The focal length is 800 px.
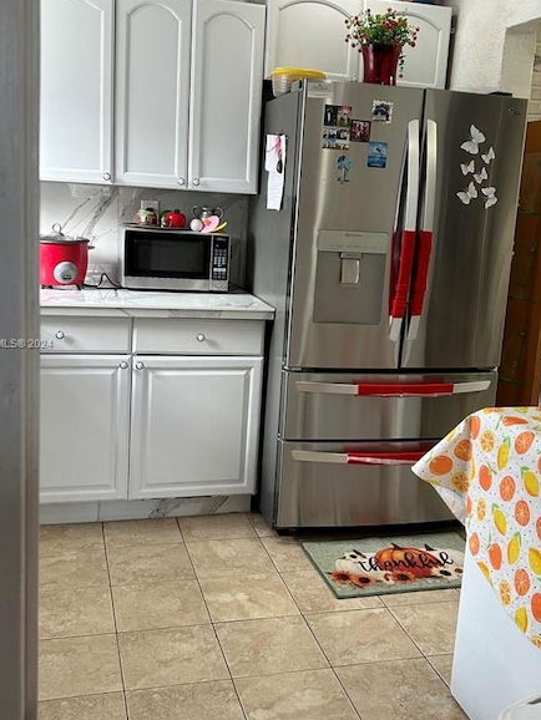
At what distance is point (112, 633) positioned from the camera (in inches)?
102

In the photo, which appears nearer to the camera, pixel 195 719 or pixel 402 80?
pixel 195 719

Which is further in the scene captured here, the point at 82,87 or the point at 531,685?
the point at 82,87

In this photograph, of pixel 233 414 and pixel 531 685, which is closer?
pixel 531 685

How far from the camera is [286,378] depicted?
3236mm

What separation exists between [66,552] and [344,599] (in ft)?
3.61

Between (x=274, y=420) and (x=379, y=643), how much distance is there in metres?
1.05

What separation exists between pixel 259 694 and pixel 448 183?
2.01 metres

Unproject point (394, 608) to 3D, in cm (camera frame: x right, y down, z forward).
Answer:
(44, 88, 284)

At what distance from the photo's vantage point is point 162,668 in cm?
242

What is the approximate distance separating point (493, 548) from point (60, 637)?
1397 mm

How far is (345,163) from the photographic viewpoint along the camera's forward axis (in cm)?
307

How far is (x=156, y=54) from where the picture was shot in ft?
11.1

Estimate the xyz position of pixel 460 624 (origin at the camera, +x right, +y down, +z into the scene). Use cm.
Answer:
(54, 75, 226)

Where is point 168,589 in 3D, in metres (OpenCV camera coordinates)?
(-0.36, 0.83, 2.89)

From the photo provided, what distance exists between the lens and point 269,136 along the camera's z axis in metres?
3.41

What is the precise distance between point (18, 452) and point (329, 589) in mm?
2552

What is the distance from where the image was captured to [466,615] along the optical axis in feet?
7.32

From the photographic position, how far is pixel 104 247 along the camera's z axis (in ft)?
12.5

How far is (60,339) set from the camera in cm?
317

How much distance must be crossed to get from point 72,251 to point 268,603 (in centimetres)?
168
